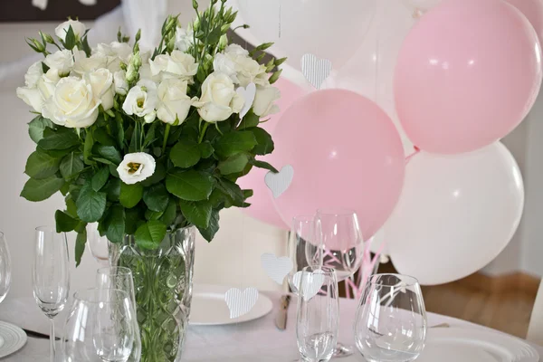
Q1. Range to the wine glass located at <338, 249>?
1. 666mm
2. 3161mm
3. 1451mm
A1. 3.

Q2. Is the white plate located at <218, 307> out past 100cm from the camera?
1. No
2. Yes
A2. 2.

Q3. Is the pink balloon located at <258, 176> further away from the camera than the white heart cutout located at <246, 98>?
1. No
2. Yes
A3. 2.

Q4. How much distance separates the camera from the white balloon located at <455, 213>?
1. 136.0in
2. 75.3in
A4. 2.

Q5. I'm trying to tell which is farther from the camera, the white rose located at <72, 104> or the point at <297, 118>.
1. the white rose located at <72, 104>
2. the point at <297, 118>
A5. 2.

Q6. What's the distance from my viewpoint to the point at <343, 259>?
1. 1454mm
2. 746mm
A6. 1.

